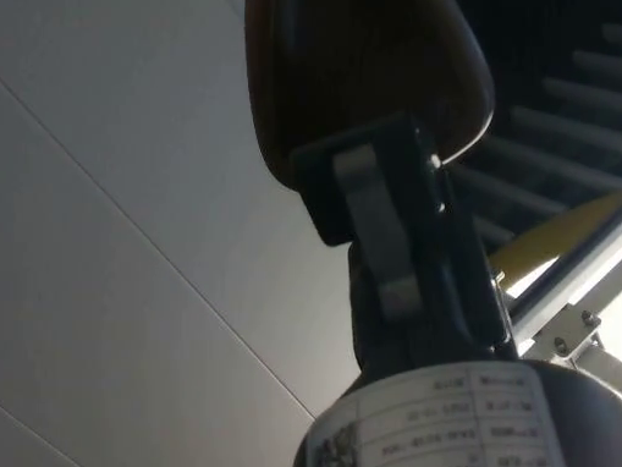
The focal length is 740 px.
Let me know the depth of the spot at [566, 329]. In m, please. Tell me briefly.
The camera is 1.91 metres from the spot at [566, 329].
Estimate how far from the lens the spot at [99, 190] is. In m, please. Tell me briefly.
Roughly 1.16 metres.
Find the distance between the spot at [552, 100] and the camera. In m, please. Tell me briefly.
Its depth is about 2.71 metres.
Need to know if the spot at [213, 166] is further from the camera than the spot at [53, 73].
Yes.
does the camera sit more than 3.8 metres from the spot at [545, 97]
No.
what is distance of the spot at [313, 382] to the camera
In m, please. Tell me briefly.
It's roughly 1.48 metres from the lens.
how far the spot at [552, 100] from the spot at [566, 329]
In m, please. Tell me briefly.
I get 1.10 metres.
